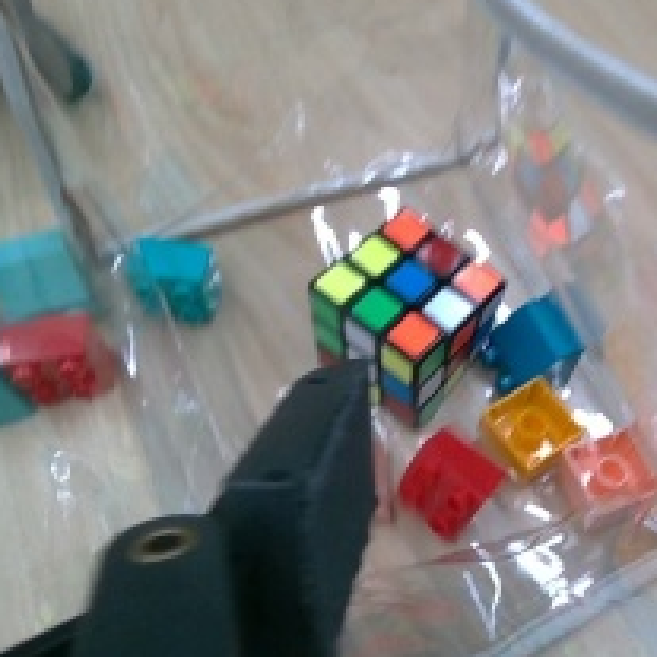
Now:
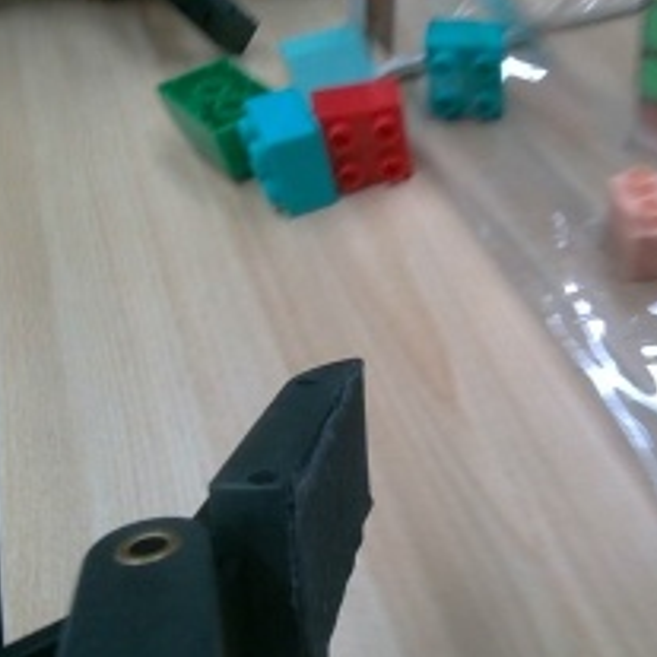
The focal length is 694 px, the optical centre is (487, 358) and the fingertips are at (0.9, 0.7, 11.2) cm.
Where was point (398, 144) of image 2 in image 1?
[87, 375]
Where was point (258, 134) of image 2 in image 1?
out of view
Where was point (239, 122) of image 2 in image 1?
out of view
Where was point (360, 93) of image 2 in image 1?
[49, 332]
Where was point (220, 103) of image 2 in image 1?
out of view
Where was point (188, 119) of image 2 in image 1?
out of view
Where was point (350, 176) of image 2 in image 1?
[44, 396]
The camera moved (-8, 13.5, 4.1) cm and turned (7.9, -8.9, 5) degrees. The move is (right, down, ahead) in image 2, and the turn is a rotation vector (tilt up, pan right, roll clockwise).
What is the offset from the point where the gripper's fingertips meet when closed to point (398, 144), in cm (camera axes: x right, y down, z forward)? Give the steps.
In image 1: (87, 375)
Lens distortion: small
Without the rotation = (87, 375) rotated by (-7.9, 8.9, -5) degrees = (222, 496)
Disparity in y = 496 - 144 = 352 px
Pixels from centre = 496 - 358 = 138 px
Depth = (focal length · move down - pixels from centre · move ahead) / disparity = (694 · 13.5 - 138 · 4.1) / 352 = (9369 - 565.8) / 352 = 8803.2 / 352 = 25.0 cm
Right of the camera = (x - centre x) · depth / focal length = (398 - 487) · 25.0 / 694 = -3.2 cm
Down from the camera = (y - centre y) · depth / focal length = (144 - 358) · 25.0 / 694 = -7.7 cm
From the fingertips = (right, down, depth) - fingertips = (-3.2, -7.7, 25.0) - (0.9, 0.7, 11.2) = (-4.1, -8.4, 13.8) cm
Between the fingers? no
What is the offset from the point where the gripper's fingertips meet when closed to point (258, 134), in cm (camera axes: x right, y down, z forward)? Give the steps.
In image 1: out of view, so can't triangulate
Depth ≈ 23.6 cm
Right of the camera = (x - centre x) · depth / focal length = (258 - 487) · 23.6 / 694 = -7.8 cm
Down from the camera = (y - centre y) · depth / focal length = (134 - 358) · 23.6 / 694 = -7.6 cm
From the fingertips = (right, down, depth) - fingertips = (-7.8, -7.6, 23.6) - (0.9, 0.7, 11.2) = (-8.7, -8.3, 12.4) cm
Between the fingers? no
